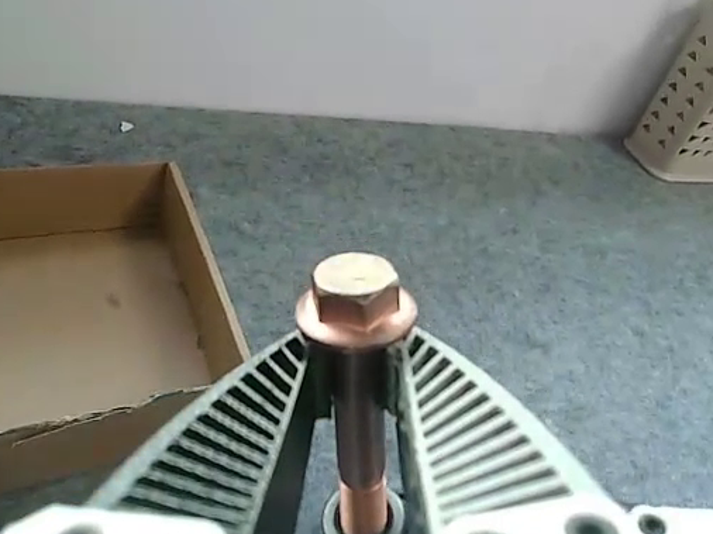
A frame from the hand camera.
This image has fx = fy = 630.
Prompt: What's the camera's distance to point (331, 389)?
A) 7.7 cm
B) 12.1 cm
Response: B

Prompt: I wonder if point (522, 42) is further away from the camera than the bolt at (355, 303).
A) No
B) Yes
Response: B

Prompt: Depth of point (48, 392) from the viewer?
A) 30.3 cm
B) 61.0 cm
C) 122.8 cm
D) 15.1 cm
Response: A

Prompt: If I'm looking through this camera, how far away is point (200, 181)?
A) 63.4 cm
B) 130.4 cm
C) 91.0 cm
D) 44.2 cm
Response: D

